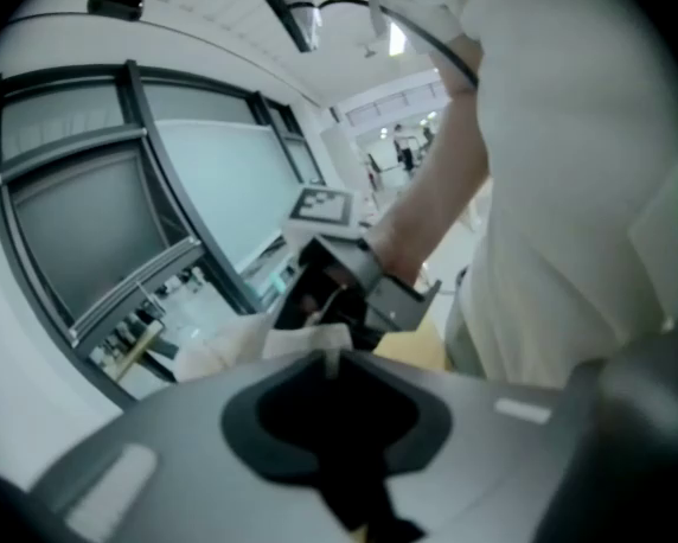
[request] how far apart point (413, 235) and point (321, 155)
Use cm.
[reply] 266.2 cm
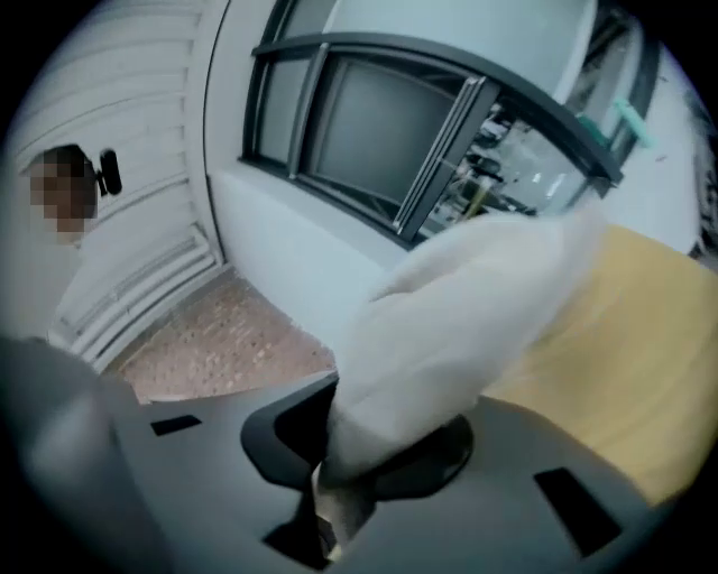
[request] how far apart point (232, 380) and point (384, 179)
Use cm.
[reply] 181.3 cm
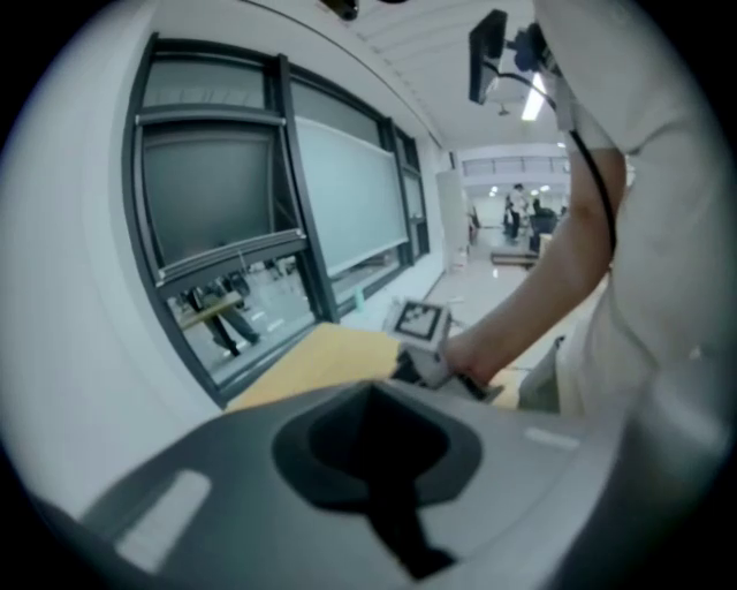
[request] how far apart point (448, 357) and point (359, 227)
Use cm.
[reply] 146.9 cm
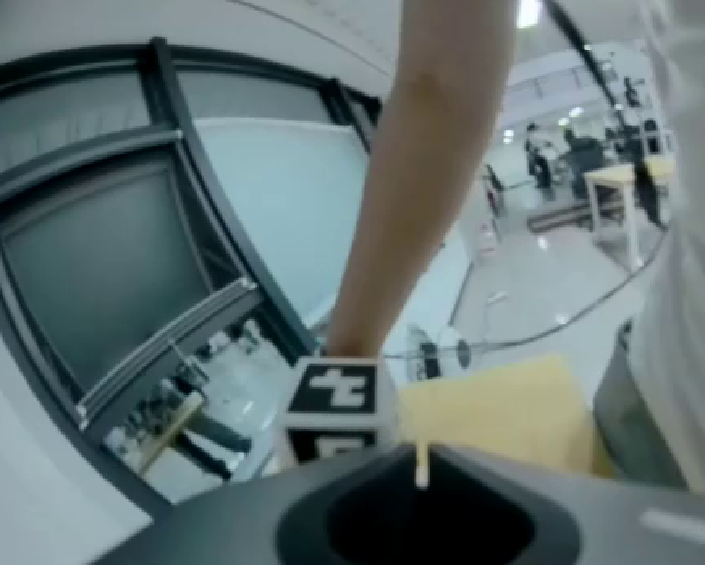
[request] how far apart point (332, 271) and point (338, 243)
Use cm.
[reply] 20.3 cm
